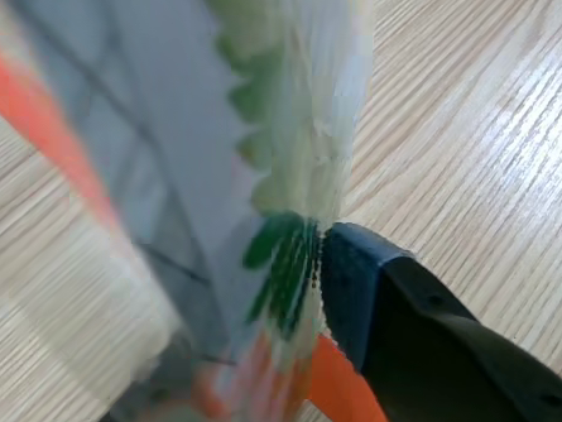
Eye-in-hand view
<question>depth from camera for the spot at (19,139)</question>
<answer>199 millimeters</answer>
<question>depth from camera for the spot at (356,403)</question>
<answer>162 millimeters</answer>
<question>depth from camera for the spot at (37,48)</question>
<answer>248 millimeters</answer>
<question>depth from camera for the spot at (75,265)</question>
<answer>178 millimeters</answer>
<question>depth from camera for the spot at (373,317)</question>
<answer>124 millimeters</answer>
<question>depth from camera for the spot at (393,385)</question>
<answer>117 millimeters</answer>
